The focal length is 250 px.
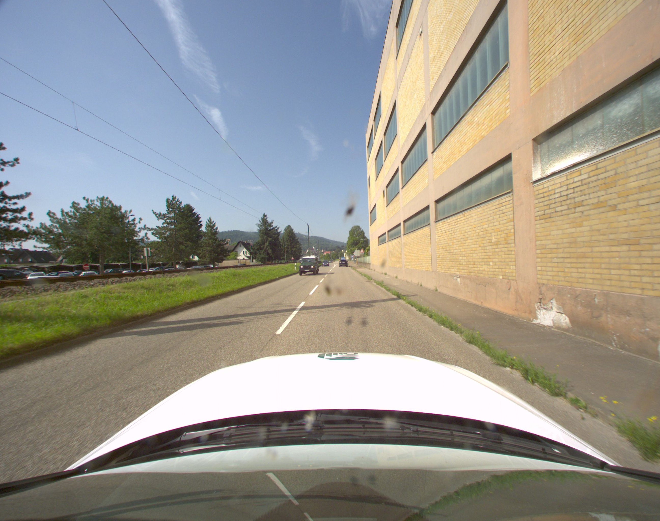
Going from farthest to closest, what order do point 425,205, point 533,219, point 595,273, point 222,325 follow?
point 425,205 → point 222,325 → point 533,219 → point 595,273

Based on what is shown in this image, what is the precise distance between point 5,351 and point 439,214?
11.9m

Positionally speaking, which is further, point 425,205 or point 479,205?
point 425,205

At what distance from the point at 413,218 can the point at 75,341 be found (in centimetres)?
1372

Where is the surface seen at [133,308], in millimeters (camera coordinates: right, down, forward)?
(-5396, 1319, 6638)

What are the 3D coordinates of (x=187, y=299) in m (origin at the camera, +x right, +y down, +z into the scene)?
(-5.12, 1.38, 8.57)

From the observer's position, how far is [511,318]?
5.59m

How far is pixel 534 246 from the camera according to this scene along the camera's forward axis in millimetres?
5099

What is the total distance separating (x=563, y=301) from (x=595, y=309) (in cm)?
55

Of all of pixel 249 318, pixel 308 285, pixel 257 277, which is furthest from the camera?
pixel 257 277

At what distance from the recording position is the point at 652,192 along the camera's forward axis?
3.16 meters

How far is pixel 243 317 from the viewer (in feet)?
22.2

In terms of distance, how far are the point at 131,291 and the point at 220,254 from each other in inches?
1775

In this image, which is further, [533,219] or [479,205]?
[479,205]

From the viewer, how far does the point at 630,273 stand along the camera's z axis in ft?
11.3

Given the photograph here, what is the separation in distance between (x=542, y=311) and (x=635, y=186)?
262 centimetres

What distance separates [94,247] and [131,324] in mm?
30856

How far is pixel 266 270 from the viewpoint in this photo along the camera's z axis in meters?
22.5

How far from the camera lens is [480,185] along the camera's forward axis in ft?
23.6

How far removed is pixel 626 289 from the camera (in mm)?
3487

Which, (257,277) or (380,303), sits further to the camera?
(257,277)

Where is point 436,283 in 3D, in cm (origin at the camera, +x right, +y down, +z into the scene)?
(432, 101, 1044)

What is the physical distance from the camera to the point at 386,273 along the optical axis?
72.5 ft
